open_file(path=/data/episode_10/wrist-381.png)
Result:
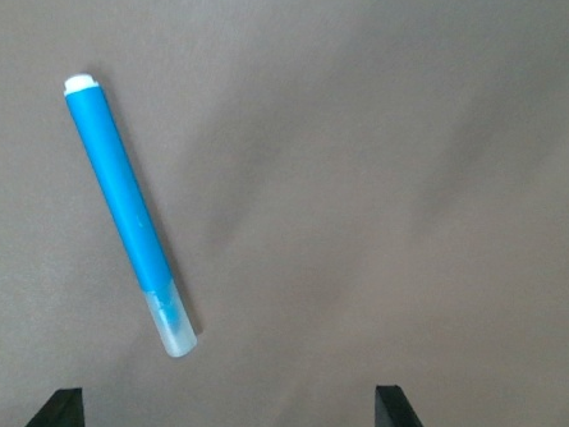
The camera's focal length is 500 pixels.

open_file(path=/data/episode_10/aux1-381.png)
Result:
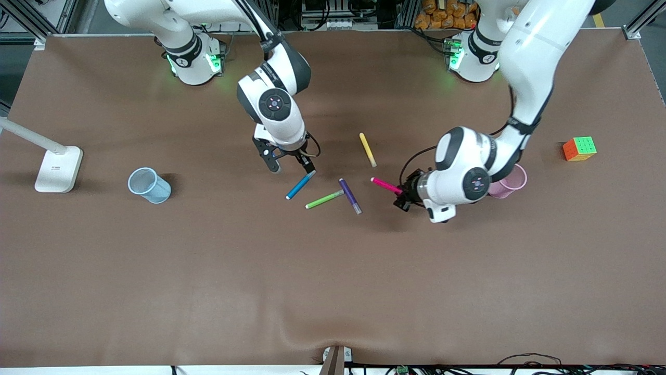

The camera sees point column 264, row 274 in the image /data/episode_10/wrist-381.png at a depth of 9.3 in.
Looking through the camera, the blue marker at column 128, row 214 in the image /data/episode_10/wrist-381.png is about 8.2 in away.
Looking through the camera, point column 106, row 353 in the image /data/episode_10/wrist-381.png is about 9.3 in away.
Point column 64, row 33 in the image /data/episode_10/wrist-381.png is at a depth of 8.1 in.
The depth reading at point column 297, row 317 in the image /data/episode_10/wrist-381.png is 9.6 in.
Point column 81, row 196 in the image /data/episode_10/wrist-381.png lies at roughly 8.6 in from the camera.
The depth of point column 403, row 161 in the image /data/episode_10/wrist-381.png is 9.2 in.
